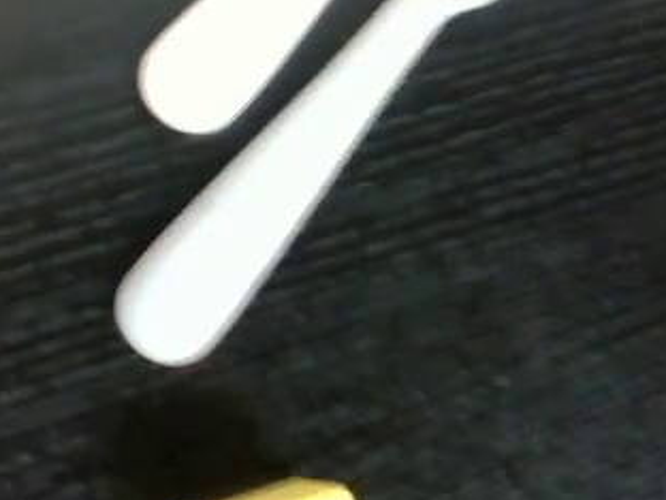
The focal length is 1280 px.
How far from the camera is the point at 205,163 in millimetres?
295

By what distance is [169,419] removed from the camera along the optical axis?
282 mm

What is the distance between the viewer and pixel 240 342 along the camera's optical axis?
289 millimetres

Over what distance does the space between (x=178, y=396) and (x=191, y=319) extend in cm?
1.7

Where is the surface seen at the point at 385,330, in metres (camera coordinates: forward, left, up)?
(0.300, -0.012, -0.019)

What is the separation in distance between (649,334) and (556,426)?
3.5cm

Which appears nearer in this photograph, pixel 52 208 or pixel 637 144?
pixel 52 208

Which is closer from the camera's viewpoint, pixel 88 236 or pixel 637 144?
pixel 88 236

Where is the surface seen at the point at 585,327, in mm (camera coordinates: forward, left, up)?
(314, -62, -19)

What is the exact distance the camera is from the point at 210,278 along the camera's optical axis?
11.24 inches

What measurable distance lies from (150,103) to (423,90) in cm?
6.7

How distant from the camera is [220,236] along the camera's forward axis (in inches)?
11.31

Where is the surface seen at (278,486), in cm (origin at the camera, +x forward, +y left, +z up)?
(27.7, 1.2, -5.1)

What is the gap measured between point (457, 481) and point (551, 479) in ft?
0.078

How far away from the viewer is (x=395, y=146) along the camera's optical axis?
30.9 centimetres

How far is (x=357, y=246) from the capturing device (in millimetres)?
302

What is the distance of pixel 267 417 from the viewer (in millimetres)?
288

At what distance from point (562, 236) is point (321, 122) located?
2.63 inches

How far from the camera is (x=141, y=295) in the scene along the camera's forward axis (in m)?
0.280
